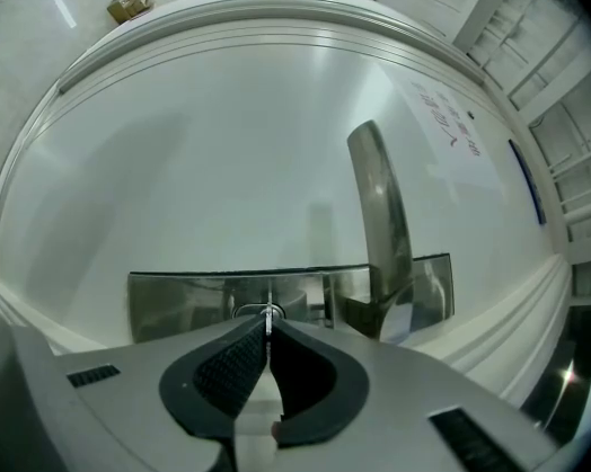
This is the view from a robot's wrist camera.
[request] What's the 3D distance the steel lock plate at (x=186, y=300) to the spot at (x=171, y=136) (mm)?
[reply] I'd say 181 mm.
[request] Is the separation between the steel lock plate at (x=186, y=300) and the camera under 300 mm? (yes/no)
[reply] yes
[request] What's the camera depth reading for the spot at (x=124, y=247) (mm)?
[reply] Estimated at 115 mm.
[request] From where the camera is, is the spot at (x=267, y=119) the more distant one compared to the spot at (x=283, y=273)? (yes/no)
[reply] yes
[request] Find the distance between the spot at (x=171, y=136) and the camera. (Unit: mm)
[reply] Its depth is about 150 mm.
